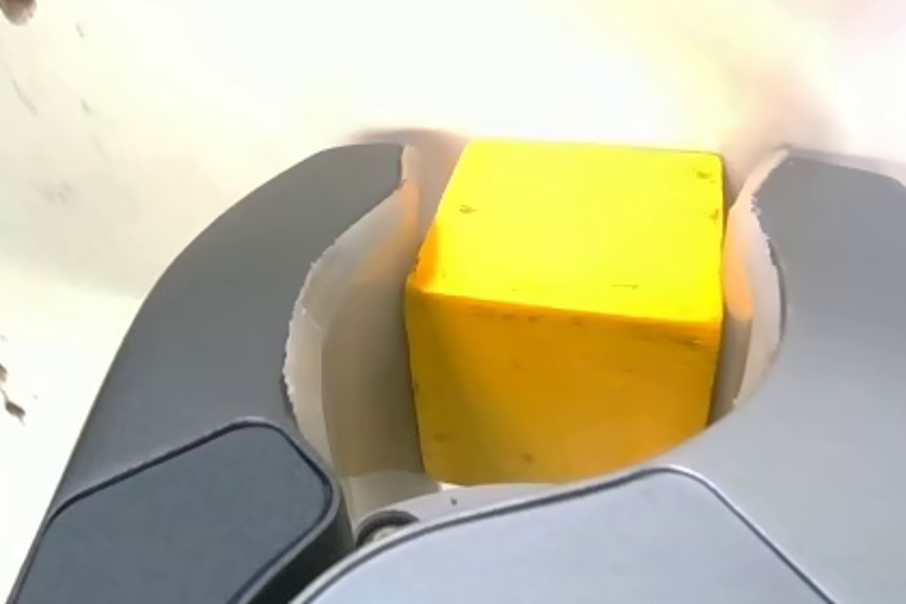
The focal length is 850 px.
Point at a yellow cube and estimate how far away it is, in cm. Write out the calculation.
Pixel: (566, 279)
Edge pixels: (406, 311), (721, 311)
Apparent size = 721 − 406 = 315 px
Physical size ≈ 3.9 cm
Depth = focal length × physical size / apparent size = 850 × 3.9 / 315 = 10.5 cm
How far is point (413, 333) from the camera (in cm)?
11.2
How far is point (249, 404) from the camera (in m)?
0.076
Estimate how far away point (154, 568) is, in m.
0.064
